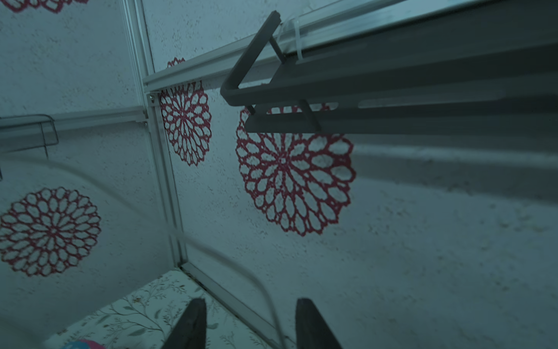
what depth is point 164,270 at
Approx. 26.5 in.
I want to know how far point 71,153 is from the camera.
Approx. 19.0 in.
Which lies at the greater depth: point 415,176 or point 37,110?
Point 37,110.
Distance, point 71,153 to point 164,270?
Approx. 14.2 in.
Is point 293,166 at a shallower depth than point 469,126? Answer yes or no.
No.
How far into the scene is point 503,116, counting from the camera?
Approx. 5.3 in.
